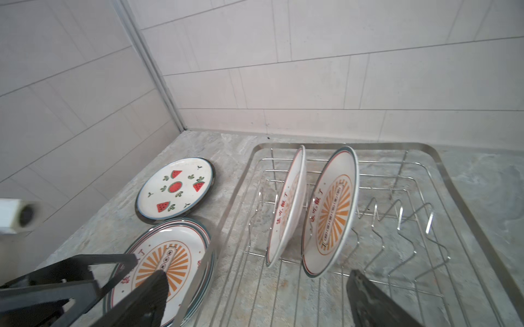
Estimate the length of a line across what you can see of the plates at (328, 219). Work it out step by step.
Physical span ≈ 16.9 cm
Endpoints: (314, 277), (348, 146)
Apparent span = √((348 − 314)² + (277 − 146)²) = 135 px
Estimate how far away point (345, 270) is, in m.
0.300
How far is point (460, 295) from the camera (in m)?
0.251
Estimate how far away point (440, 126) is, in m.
0.431
